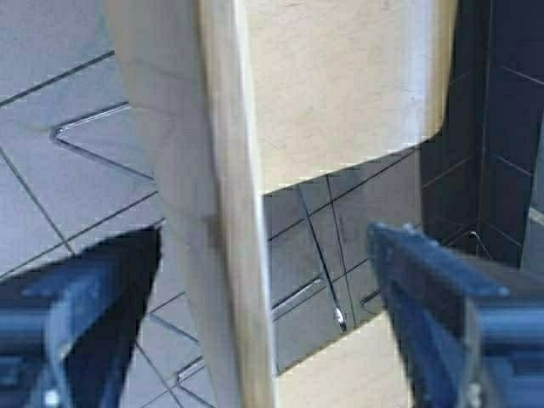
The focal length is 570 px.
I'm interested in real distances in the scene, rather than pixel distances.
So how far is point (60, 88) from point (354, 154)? about 48.8 cm
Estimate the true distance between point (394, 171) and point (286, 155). about 81.3 cm
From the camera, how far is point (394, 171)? about 143.3 cm
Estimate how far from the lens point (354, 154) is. about 71.6 cm
